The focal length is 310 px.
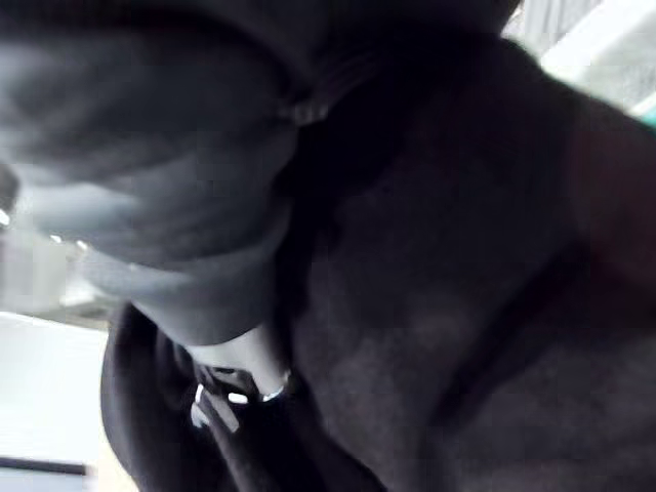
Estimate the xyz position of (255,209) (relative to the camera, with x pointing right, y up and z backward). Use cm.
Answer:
(-1.3, 1.0, -6.3)

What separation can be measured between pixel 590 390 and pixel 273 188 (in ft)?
0.262

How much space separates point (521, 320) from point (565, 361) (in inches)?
0.46

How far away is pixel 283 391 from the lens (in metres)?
0.089

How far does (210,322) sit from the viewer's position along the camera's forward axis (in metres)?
0.073

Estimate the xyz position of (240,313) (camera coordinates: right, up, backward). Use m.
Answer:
(-0.019, -0.013, -0.075)

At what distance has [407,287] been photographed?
78 mm

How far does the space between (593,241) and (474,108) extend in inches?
1.63

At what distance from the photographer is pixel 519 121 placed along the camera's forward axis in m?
0.075

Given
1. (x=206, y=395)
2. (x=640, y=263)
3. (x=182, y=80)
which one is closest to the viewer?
(x=182, y=80)

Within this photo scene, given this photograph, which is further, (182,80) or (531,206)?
(531,206)

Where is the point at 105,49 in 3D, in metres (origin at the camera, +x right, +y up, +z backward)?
(-0.025, 0.025, -0.036)

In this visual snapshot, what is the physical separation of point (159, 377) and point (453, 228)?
0.092m

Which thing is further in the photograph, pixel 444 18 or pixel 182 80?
pixel 444 18

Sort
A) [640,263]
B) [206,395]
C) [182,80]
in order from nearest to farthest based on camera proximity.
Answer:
[182,80]
[640,263]
[206,395]

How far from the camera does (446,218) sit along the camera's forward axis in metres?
0.077

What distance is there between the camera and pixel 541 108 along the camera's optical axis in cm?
7.4

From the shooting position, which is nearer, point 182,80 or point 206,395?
point 182,80

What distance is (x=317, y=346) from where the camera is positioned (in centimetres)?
8.3

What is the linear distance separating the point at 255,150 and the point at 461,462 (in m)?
0.079

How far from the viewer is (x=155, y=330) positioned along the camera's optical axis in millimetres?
95

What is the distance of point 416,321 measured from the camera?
0.250 feet
